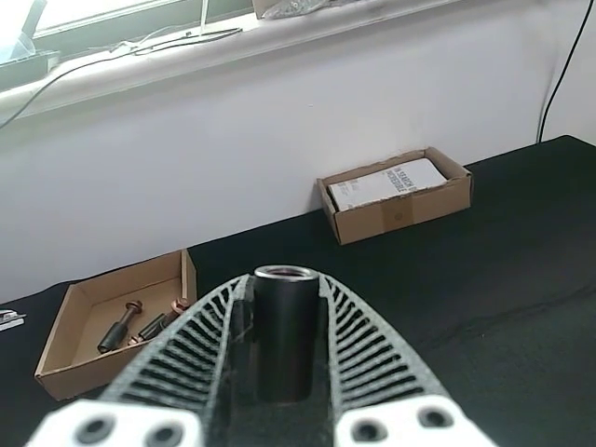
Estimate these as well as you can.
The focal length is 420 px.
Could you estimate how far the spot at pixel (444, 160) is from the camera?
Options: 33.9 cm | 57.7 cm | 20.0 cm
57.7 cm
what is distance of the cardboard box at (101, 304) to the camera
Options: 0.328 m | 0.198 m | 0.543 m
0.543 m
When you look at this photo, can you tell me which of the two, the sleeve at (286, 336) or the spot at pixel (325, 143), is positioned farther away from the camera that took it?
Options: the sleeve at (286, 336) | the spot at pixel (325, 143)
the spot at pixel (325, 143)
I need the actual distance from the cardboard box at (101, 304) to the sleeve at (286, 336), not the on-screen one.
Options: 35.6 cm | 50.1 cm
50.1 cm
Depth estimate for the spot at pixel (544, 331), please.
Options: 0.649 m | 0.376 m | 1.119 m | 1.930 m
0.376 m
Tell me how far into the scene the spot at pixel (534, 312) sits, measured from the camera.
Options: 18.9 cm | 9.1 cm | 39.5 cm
39.5 cm
